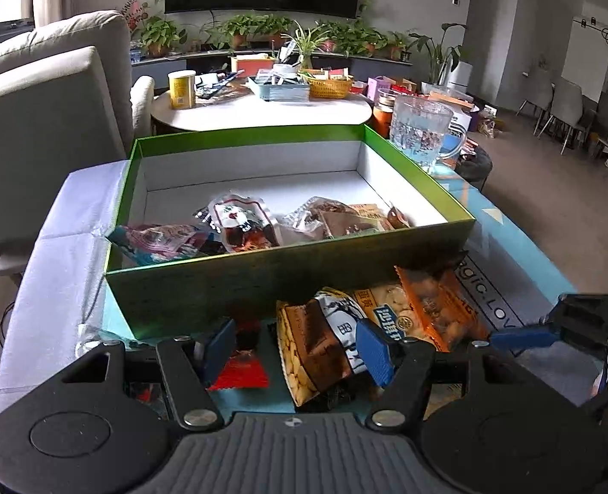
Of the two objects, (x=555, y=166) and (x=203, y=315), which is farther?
(x=555, y=166)

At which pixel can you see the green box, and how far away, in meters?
(289, 292), 0.219 meters

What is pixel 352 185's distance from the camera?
395 millimetres

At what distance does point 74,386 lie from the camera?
0.191ft

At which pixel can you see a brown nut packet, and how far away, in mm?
[306,348], 175 mm

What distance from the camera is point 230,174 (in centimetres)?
36.9

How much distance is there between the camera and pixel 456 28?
2.555 m

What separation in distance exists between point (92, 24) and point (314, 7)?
2410 millimetres

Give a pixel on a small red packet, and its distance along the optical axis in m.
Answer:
[240, 376], 0.182 m

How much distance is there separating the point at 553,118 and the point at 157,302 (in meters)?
4.662

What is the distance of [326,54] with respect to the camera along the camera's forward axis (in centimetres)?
228.4

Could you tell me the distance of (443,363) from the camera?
3.39 inches

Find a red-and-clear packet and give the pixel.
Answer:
(242, 224)

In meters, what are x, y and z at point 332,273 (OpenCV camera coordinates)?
(0.020, 0.019, 0.220)

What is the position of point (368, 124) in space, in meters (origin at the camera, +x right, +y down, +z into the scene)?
(0.210, -0.393, 0.969)

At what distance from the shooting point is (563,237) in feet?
4.831

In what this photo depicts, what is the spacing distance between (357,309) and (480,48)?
4.441 metres

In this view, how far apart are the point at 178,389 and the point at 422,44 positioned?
338.1 centimetres

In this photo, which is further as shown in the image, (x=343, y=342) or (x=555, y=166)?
(x=555, y=166)

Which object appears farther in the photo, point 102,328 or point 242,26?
point 242,26

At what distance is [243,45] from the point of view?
2061 millimetres
